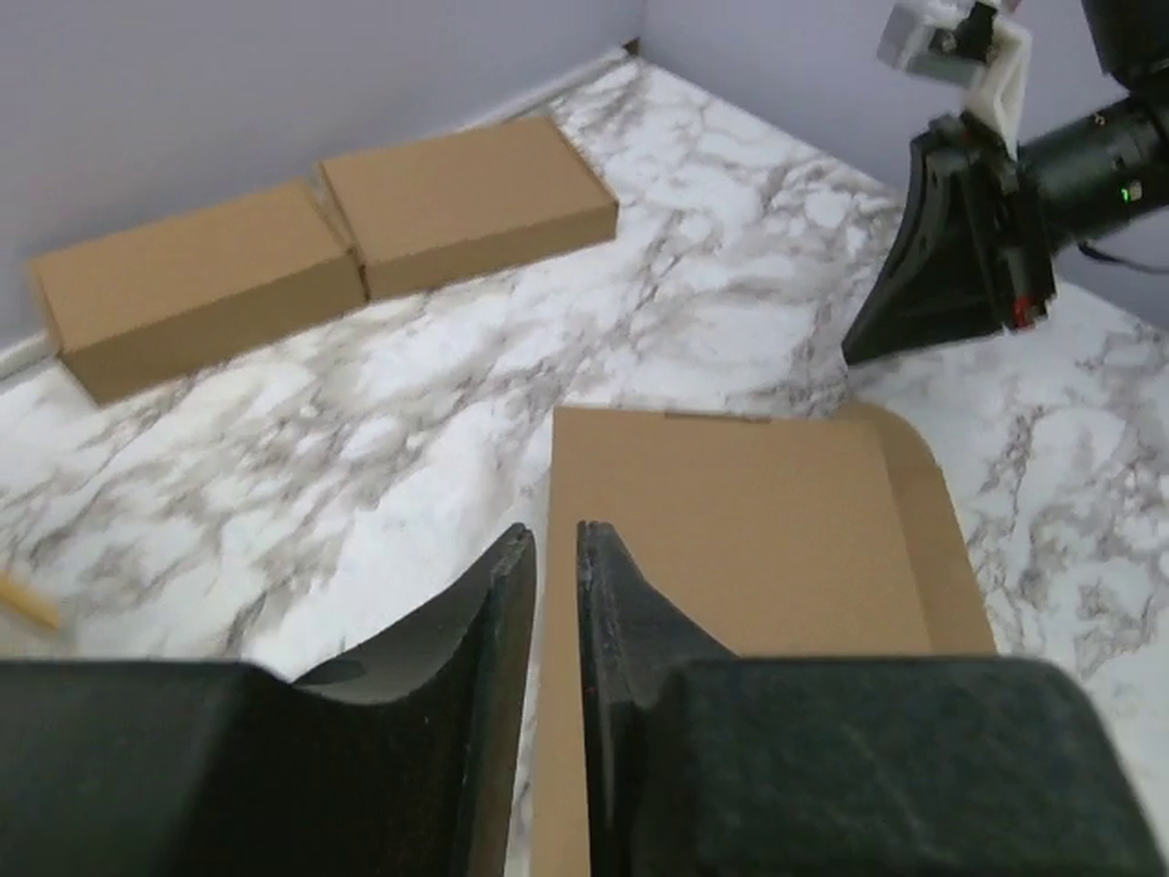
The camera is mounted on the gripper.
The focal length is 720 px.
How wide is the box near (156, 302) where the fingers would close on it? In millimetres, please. It measures about 102 millimetres.
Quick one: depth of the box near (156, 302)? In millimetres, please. 429 millimetres from the camera.
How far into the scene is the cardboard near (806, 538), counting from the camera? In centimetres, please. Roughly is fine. I'd estimate 36 centimetres.
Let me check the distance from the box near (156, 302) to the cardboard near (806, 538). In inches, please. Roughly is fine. Best guess: 16 inches.
